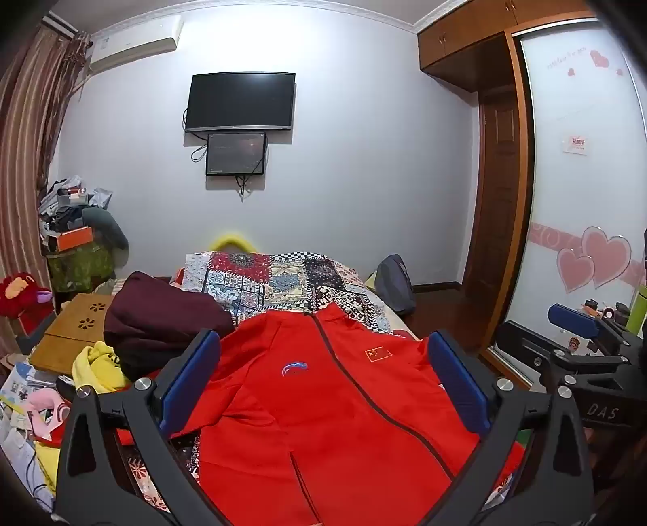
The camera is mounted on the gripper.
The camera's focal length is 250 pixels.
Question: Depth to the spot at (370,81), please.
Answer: ~150.8 centimetres

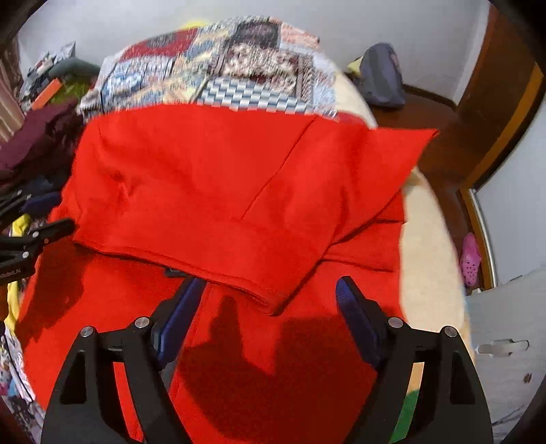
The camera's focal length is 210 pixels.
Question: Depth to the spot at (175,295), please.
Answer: ~8.7 centimetres

